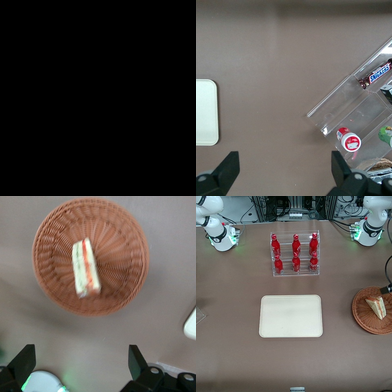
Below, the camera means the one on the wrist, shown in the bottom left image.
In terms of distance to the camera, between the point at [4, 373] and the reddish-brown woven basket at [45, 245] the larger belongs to the reddish-brown woven basket at [45, 245].
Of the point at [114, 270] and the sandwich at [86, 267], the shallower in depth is the sandwich at [86, 267].
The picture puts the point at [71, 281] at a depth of 46cm.
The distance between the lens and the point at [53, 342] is 57cm.
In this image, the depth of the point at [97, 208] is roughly 36cm.
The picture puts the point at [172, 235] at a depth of 40cm.
